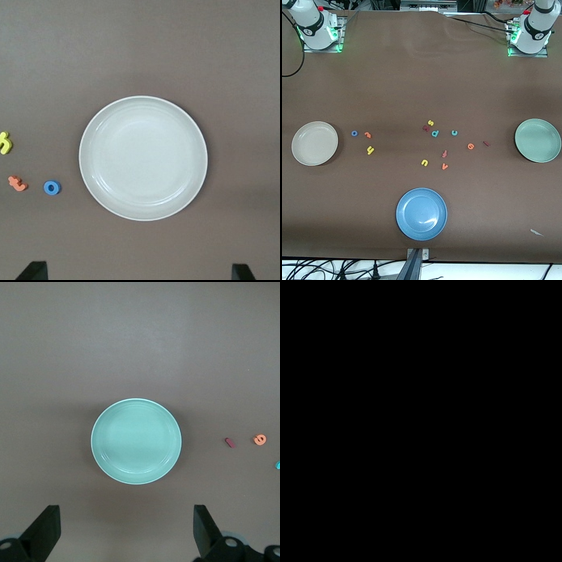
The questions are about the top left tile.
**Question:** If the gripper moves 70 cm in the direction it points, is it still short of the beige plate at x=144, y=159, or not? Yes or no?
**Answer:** No

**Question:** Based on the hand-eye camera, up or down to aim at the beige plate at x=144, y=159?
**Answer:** up

